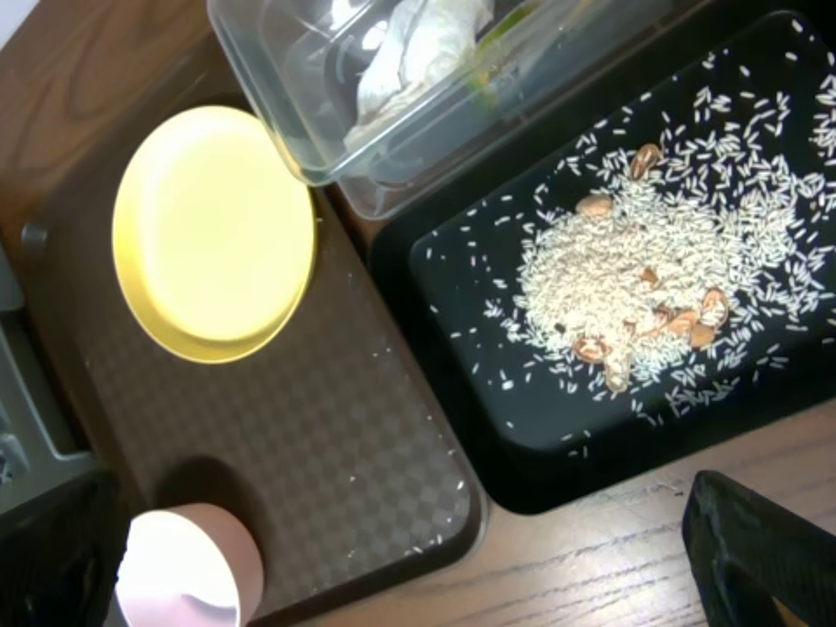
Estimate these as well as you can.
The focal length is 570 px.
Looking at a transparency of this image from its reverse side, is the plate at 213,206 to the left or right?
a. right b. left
a
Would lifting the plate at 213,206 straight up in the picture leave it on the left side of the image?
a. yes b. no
a
